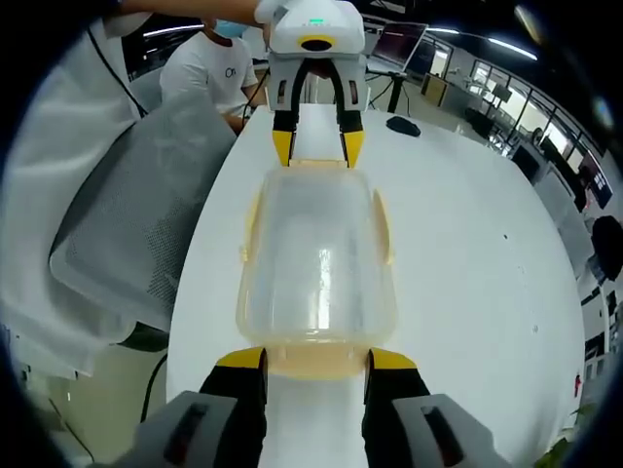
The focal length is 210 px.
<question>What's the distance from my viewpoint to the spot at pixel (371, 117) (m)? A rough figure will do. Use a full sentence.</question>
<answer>The spot at pixel (371, 117) lies at roughly 0.50 meters from the camera.</answer>
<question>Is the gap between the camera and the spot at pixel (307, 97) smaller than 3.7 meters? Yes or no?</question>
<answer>yes</answer>
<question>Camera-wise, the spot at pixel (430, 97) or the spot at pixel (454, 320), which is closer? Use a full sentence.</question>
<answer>Of the spot at pixel (454, 320) and the spot at pixel (430, 97), the one nearer the lens is the spot at pixel (454, 320).</answer>
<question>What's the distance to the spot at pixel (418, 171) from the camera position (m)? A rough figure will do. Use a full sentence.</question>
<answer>From the viewpoint of this photo, the spot at pixel (418, 171) is 0.37 meters away.</answer>
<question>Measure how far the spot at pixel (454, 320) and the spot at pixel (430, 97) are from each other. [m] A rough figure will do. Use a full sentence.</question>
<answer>The spot at pixel (430, 97) lies at a distance from the spot at pixel (454, 320) of about 5.02 meters.</answer>
